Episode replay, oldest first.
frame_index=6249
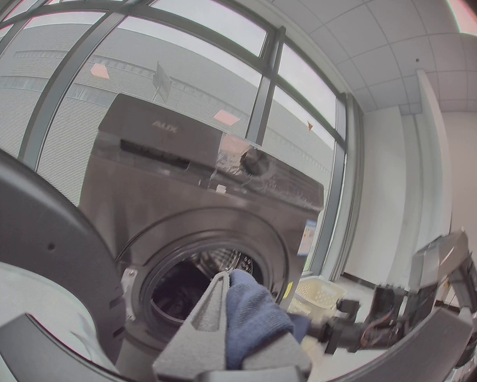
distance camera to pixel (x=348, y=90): 1.90 m
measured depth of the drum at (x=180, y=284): 0.45 m
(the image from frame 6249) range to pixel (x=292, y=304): 0.63 m
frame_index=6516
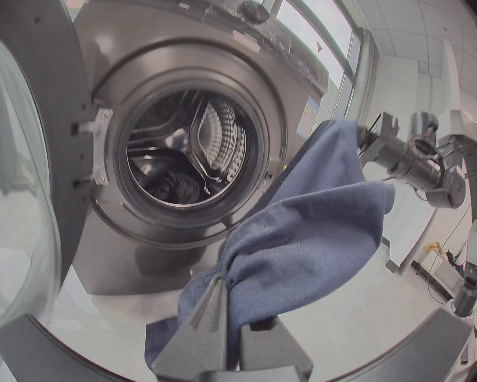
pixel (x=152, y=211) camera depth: 0.29 m
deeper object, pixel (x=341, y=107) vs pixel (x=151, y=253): Pixel (x=341, y=107)
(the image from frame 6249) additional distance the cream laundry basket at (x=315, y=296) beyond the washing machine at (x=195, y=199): 0.57 m
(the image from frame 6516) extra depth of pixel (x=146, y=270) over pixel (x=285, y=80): 0.04 m
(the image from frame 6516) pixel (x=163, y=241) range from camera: 0.33 m
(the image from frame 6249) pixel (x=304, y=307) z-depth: 0.57 m
